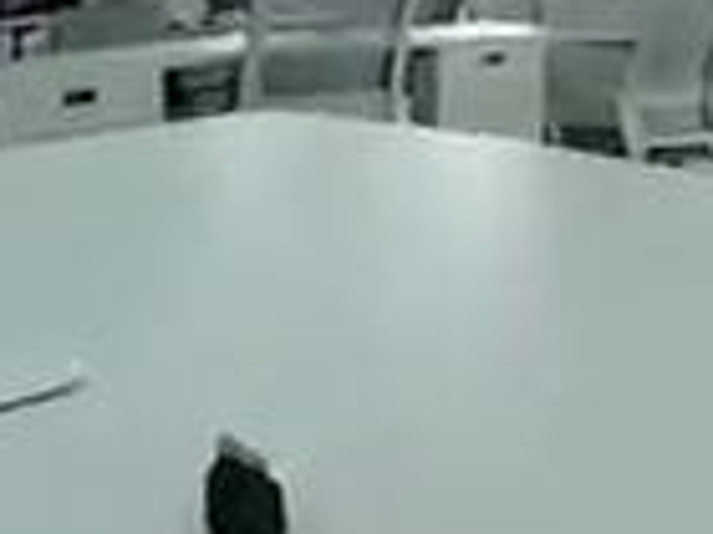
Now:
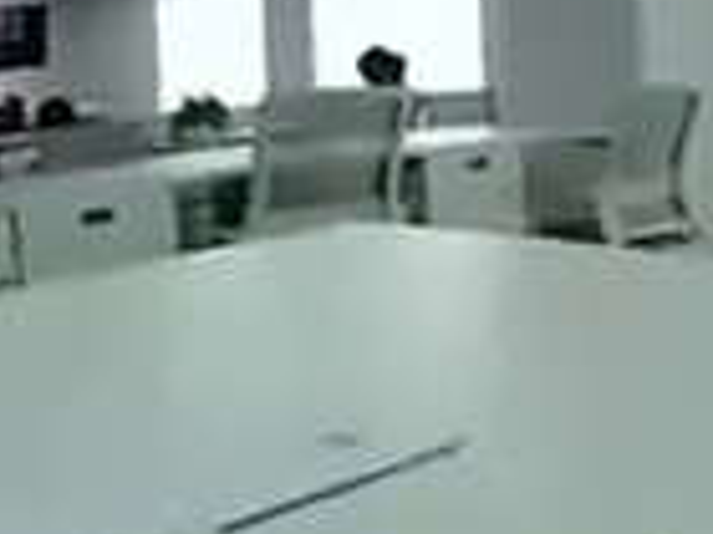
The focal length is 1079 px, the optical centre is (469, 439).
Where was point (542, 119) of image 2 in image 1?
[579, 20]
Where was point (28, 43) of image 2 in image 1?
out of view
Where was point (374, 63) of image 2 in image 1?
out of view
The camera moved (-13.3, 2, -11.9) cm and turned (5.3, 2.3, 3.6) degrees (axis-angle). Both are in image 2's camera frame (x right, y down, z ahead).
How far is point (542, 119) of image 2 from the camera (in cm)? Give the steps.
Same point in image 1: (579, 20)
Lens distortion: too large to triangulate
Estimated depth ≈ 446.7 cm
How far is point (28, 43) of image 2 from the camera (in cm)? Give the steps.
Same point in image 1: out of view, so can't triangulate
Estimated depth ≈ 476.4 cm
